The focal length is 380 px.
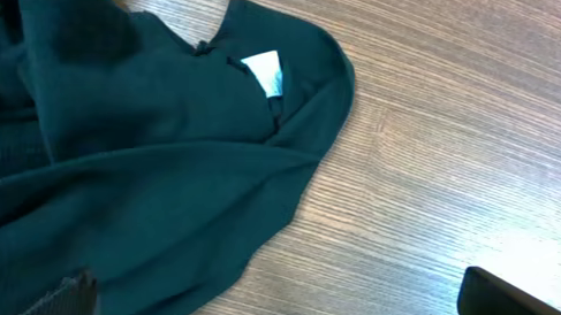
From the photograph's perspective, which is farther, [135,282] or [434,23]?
[434,23]

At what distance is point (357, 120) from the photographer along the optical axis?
0.864 feet

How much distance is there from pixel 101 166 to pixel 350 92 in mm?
160

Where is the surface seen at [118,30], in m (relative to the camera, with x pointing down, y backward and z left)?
(-0.069, -0.200, 0.088)

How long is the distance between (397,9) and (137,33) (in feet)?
0.60

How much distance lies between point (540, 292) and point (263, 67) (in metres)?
0.26

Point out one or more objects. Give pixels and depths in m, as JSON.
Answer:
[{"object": "white tag", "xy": [264, 70], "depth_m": 0.228}, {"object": "dark garment", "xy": [144, 177], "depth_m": 0.184}]

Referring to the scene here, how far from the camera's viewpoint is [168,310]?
21.5 cm

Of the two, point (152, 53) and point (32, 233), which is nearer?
point (32, 233)

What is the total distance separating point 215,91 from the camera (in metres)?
0.20

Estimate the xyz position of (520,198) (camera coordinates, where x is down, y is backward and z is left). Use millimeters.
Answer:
(30, -276, -178)

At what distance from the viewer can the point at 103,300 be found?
0.19 m

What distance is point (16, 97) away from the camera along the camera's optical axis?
183 mm

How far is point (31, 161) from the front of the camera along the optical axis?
0.18 m

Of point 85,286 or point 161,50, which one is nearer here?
point 85,286

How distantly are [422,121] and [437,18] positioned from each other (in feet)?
0.26

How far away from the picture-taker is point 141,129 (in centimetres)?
17.7

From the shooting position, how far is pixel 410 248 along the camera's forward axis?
26.2 cm
